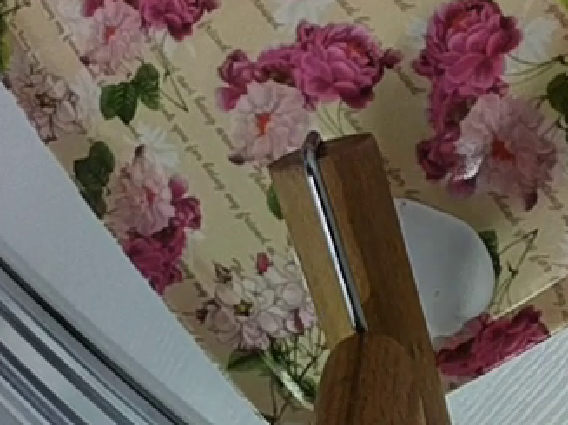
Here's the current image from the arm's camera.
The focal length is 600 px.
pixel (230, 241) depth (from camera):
238 millimeters.
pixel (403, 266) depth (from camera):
155 millimeters.
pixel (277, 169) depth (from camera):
156 millimeters.
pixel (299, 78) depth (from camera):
206 millimeters.
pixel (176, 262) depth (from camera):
253 millimeters.
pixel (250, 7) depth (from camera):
207 millimeters.
